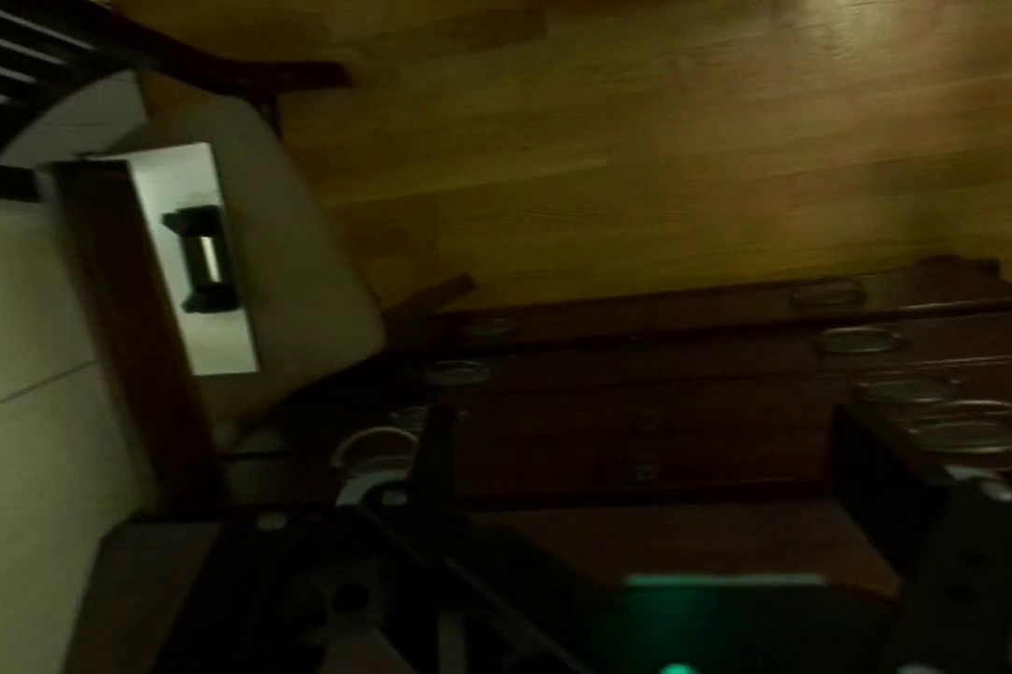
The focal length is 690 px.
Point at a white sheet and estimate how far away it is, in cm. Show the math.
Position in the image: (227, 346)
Edge pixels: (153, 150), (203, 374)
Size in the image = √((203 − 153)² + (374 − 150)²) = 230 px
Physical size ≈ 30.0 cm
Distance = focal length × physical size ÷ size in the image = 690 × 30.0 ÷ 230 = 90.0 cm
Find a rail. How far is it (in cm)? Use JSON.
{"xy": [141, 341], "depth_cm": 66.4}
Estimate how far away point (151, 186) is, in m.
0.883
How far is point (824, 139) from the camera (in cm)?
117.9
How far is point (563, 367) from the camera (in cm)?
91.6
